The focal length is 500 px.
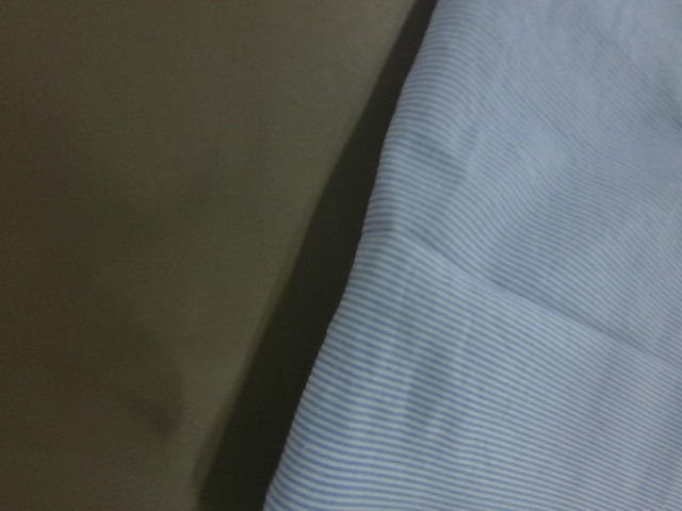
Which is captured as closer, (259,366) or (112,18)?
(112,18)

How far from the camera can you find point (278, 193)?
0.564ft

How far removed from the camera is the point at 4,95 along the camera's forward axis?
0.464 feet

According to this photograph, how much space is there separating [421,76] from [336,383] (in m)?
0.11

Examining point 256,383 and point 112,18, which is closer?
point 112,18

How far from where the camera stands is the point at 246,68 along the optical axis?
0.17 meters

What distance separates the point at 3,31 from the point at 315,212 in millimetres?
107

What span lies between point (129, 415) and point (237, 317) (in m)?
0.04

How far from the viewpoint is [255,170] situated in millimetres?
168

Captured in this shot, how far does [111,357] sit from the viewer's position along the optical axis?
15.5cm

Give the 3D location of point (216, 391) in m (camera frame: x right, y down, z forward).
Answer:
(-0.042, 0.045, 0.169)

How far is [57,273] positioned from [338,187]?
0.10 meters

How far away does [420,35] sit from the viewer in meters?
0.18

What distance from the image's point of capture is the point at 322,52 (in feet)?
0.57

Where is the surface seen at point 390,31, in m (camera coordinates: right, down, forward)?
(0.018, -0.083, 0.181)

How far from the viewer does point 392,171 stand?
0.565 feet

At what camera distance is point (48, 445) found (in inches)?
5.90

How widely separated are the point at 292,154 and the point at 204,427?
98 mm

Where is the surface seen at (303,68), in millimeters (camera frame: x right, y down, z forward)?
(-13, -67, 174)
